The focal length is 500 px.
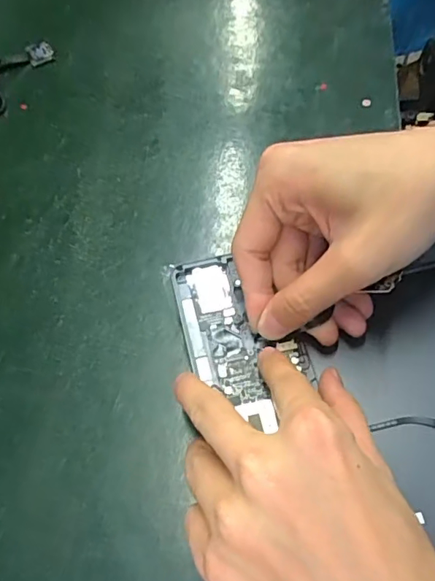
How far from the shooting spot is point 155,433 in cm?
27.5

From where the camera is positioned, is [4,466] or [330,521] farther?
[4,466]

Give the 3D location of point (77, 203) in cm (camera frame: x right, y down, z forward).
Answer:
(-9.6, -5.8, 36.3)

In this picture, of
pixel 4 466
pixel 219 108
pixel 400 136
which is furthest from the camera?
pixel 219 108

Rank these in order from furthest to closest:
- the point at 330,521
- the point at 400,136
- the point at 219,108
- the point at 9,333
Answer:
the point at 219,108 > the point at 9,333 > the point at 400,136 > the point at 330,521

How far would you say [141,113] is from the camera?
401 millimetres

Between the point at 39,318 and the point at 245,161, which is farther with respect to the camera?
the point at 245,161

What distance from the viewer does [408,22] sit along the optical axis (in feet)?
2.862

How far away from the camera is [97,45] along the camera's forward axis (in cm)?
44.3

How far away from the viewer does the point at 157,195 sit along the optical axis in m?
0.361

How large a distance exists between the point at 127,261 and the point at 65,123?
132 mm

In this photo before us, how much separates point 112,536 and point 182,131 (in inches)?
11.06

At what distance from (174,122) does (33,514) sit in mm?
283

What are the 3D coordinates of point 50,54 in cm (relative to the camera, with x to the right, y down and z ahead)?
(-13.2, -18.5, 43.6)

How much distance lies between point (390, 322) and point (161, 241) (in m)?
0.158

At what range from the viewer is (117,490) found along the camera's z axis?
262mm

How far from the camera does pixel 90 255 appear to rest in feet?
1.120

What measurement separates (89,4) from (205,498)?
0.430 metres

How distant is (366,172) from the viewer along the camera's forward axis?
228mm

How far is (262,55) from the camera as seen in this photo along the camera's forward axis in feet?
1.395

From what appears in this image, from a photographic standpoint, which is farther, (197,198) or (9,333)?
(197,198)

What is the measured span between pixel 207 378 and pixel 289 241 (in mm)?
85

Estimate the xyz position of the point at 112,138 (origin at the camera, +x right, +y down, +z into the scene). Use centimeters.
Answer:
(-7.6, -10.9, 38.9)
